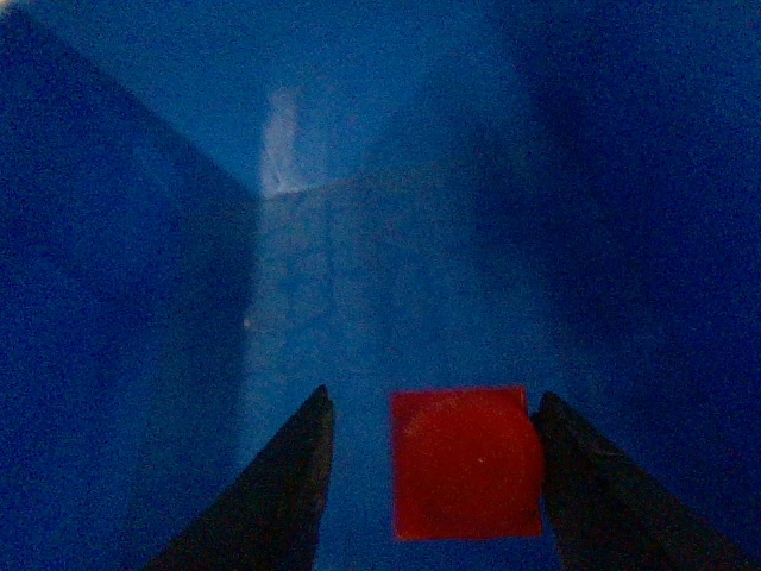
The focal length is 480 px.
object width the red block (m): 0.028
